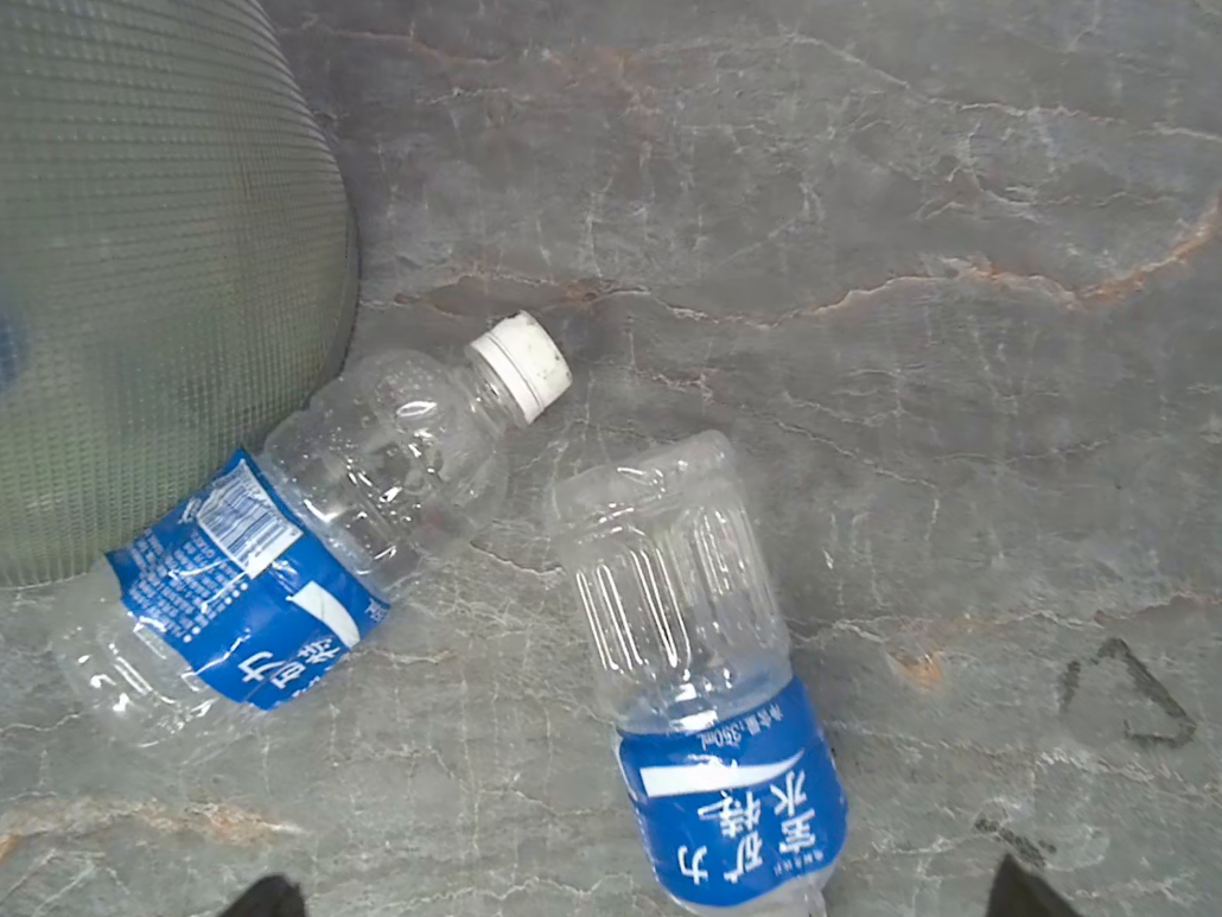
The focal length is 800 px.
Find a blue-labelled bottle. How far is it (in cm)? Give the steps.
Pixel: (723, 751)
Edges: (622, 767), (810, 706)
Apparent span = √((810 − 622)² + (767 − 706)²) = 198 px
True span ≈ 5.6 cm
Depth = focal length × true span / apparent span = 800 × 5.6 / 198 = 22.6 cm
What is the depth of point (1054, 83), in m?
0.34
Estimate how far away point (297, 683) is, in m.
0.25
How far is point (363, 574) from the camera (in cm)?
23.9
